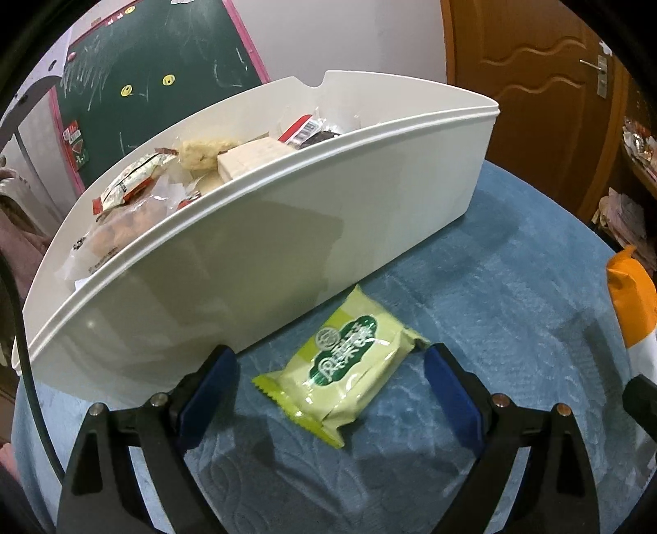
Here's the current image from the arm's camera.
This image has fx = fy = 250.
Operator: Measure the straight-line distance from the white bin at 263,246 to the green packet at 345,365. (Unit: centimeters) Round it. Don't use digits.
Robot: Six centimetres
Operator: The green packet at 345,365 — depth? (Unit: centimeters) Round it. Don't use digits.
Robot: Ten centimetres
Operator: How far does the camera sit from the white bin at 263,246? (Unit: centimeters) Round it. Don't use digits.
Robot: Eight centimetres
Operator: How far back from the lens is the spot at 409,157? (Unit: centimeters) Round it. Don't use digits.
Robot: Nine centimetres
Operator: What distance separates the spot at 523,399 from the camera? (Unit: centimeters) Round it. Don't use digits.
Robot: Eight centimetres
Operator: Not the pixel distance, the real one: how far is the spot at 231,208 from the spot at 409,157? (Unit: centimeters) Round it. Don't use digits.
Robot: Seven centimetres
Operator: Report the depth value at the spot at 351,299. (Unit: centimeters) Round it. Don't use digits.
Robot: Twelve centimetres
